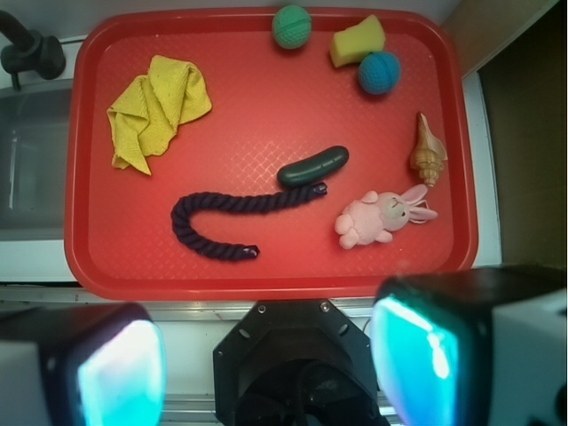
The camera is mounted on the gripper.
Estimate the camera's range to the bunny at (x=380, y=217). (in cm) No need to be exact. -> ~28 cm
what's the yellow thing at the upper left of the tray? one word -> cloth
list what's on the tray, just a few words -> yellow cloth, two balls, yellow sponge-like block, shell, pink bunny, dark rope, dark green cucumber-like object
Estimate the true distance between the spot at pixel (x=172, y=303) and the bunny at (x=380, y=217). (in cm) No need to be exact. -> ~22 cm
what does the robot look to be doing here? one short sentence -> The gripper is held over a red tray of assorted objects, probably to pick one up.
